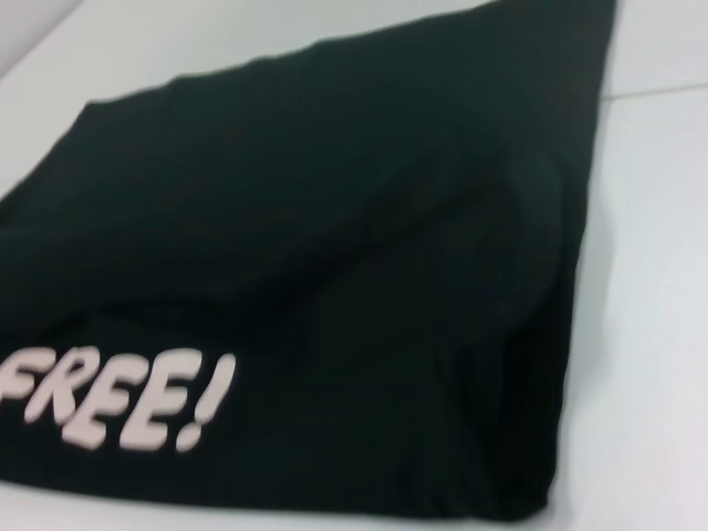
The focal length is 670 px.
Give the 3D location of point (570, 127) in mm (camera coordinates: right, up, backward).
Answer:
(120, 80, -388)

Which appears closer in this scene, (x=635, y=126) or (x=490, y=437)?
(x=490, y=437)

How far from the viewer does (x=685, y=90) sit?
1.227 ft

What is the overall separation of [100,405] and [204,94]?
343mm

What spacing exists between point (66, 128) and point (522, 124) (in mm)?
515

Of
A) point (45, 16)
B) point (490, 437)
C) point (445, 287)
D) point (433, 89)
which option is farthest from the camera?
point (45, 16)

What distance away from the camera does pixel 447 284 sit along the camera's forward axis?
33.4 centimetres

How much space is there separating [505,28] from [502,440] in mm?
334

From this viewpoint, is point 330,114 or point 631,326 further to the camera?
point 330,114

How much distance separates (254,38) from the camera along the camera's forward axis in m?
0.678

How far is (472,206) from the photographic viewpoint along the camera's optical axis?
372 mm

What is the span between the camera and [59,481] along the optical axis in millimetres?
344

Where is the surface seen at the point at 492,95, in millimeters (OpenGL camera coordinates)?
(86, 112, -440)

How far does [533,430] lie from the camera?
0.264m

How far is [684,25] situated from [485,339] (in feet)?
0.850

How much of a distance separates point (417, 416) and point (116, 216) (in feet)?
1.091

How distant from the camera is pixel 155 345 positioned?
390 mm

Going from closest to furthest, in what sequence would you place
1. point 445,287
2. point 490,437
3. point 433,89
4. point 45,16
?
point 490,437 < point 445,287 < point 433,89 < point 45,16

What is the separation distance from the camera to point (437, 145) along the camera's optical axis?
427 mm

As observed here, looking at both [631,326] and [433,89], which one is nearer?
[631,326]

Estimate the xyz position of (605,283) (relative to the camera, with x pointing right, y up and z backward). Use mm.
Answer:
(110, -8, -304)

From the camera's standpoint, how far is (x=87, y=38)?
0.912m

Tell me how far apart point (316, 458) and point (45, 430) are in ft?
0.579
